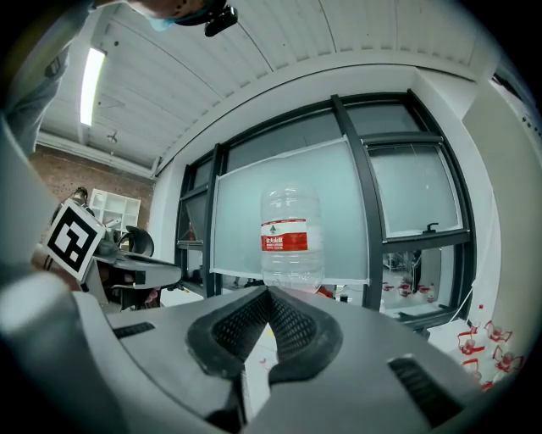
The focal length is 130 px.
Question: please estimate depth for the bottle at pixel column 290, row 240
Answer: 15.0 inches.

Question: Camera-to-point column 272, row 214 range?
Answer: 16.7 inches.

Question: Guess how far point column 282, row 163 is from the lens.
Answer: 46.2 inches.

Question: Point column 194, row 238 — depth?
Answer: 67.5 inches.

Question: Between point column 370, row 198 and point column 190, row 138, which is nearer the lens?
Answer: Point column 370, row 198.

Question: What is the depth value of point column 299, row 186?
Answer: 16.4 inches.

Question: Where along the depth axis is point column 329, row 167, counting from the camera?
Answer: 37.9 inches.

